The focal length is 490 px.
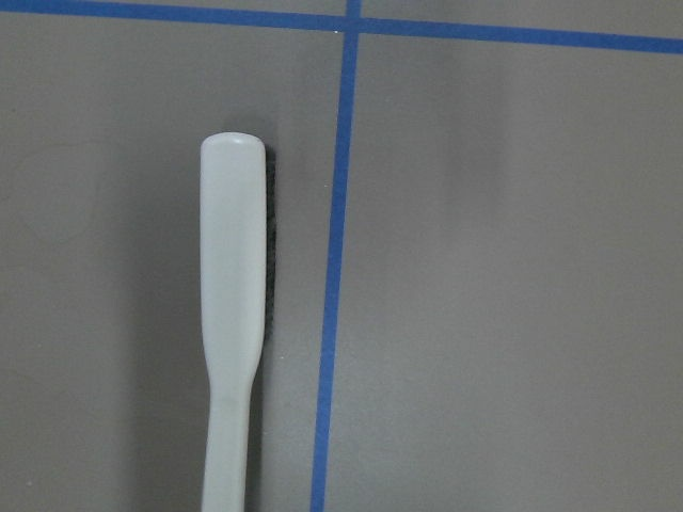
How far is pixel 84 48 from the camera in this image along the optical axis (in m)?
0.33

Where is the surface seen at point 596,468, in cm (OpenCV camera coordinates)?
(18.0, 15.2, 34.9)

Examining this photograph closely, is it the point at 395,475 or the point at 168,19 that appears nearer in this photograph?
the point at 168,19

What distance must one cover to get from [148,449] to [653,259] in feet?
1.24

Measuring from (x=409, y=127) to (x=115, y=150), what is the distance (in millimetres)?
201

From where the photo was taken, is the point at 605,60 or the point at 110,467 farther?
the point at 110,467

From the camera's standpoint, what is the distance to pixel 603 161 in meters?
0.33

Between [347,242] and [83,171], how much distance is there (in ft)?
0.61

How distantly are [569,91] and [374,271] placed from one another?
178 millimetres

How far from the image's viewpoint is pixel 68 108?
0.34 metres

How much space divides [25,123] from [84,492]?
26.4cm

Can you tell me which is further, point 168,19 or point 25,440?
point 25,440

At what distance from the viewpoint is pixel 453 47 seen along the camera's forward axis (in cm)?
32.9

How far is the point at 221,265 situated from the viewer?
0.989 ft

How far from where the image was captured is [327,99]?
0.33 m

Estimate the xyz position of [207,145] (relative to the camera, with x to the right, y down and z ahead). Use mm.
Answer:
(-79, -64, 289)

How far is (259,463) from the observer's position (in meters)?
0.35

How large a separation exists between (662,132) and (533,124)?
0.09 meters

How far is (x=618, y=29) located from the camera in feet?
1.07

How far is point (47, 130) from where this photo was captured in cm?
33.6

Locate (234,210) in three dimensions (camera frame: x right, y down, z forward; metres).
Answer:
(-0.065, -0.026, 0.298)
